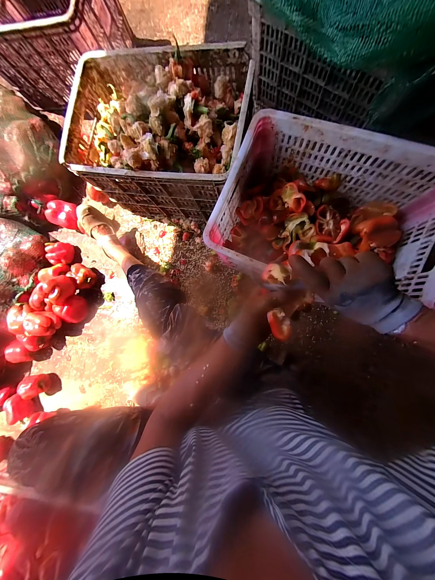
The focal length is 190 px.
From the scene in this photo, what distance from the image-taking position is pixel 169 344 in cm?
45.4

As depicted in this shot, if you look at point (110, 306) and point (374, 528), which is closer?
point (374, 528)

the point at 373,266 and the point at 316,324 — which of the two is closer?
the point at 373,266

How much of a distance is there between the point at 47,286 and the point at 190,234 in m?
0.562

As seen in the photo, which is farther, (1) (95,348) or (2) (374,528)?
(1) (95,348)

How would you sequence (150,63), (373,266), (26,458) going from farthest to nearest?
(150,63)
(26,458)
(373,266)

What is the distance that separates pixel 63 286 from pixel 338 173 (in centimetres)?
99.2

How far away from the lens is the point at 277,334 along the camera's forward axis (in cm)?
30.1

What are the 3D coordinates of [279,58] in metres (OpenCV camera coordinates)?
(0.193, -0.717, 0.598)

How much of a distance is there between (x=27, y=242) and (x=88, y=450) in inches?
34.20

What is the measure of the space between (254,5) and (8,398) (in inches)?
63.56

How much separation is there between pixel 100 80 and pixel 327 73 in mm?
699

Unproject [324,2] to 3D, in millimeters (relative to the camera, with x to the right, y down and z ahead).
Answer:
(249, -670, 450)

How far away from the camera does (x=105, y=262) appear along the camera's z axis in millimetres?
845

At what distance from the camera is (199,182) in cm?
50.3

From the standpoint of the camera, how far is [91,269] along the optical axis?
33.19 inches

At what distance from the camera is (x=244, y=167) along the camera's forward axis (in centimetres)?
52.2

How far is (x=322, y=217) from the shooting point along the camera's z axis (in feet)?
1.819

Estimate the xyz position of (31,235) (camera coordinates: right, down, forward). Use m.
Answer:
(-0.791, -0.234, 0.822)

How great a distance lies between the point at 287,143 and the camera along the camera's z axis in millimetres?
513

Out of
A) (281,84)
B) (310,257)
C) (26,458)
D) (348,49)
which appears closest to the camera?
(310,257)

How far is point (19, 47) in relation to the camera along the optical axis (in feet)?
2.312

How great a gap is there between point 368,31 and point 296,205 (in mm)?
330
